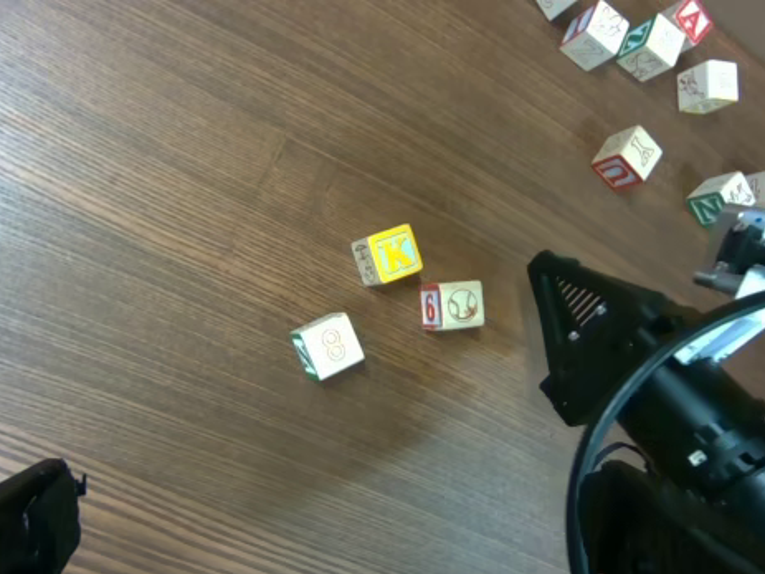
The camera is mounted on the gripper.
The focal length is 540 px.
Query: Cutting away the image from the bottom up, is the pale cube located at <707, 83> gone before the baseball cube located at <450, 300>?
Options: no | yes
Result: no
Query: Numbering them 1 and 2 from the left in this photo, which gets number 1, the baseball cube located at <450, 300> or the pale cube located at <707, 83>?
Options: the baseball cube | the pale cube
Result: the baseball cube
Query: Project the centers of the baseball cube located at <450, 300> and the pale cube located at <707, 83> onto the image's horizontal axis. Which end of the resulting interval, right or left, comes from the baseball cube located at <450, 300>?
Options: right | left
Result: left
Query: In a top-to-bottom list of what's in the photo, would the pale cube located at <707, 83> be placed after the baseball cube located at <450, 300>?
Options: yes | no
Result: no
